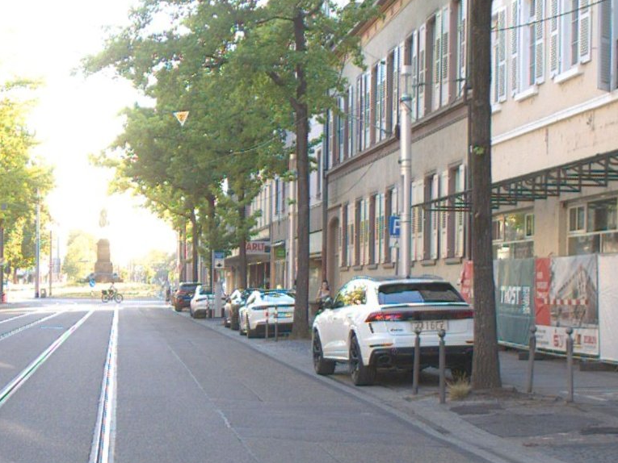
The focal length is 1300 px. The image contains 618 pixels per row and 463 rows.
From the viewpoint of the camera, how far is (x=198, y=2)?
36825 millimetres

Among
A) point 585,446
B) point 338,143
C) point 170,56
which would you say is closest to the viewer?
point 585,446

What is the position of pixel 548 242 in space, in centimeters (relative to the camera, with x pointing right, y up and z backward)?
(514, -23, -2899)

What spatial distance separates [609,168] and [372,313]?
485 centimetres

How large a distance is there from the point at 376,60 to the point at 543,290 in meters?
23.0

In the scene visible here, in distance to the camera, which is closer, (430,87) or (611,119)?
(611,119)

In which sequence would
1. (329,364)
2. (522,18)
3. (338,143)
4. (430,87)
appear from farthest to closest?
(338,143) → (430,87) → (522,18) → (329,364)

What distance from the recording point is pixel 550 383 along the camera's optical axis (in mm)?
20535

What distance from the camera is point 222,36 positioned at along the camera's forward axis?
37086 mm

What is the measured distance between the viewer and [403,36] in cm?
4410

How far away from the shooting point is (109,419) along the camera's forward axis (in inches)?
590

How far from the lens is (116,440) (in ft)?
41.5

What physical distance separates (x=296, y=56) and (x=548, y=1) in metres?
8.54

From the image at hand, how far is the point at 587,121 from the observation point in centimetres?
2689

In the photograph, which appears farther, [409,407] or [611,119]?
[611,119]

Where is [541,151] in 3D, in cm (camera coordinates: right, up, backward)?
(508, 168, -2964)

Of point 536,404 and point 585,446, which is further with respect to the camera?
point 536,404

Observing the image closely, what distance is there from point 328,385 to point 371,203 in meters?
28.3

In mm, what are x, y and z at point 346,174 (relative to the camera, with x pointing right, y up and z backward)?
(1523, 2218, -53949)

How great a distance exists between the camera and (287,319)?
38862 millimetres

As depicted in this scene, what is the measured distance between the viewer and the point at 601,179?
2558 centimetres

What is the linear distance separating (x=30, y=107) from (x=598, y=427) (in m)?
61.4

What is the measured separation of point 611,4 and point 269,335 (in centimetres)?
1574
